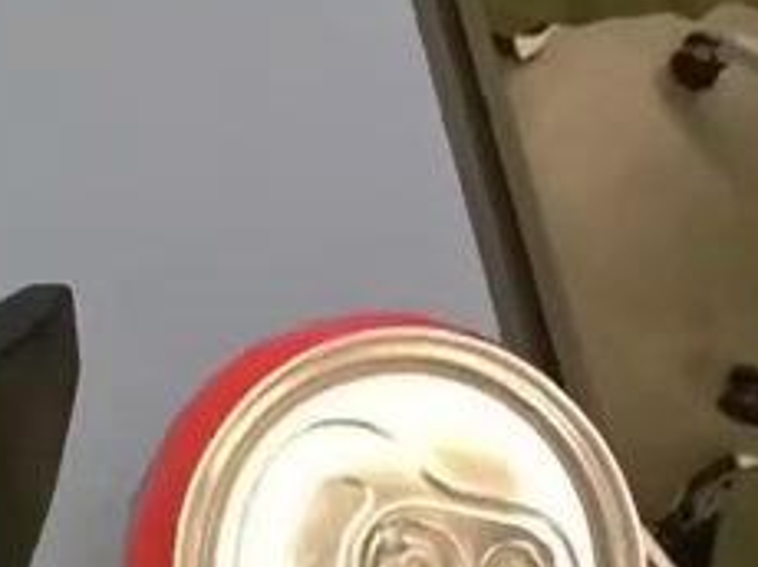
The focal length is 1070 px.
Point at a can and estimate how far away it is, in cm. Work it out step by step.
Location: (383, 545)
Endpoints: (133, 520), (637, 520)
Size in the image = 637 − 133 = 504 px
Actual size ≈ 6.1 cm
Depth = focal length × actual size / size in the image = 1070 × 6.1 / 504 = 13.0 cm
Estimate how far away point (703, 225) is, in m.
1.105
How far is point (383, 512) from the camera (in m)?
0.121
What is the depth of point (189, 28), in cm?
27.9
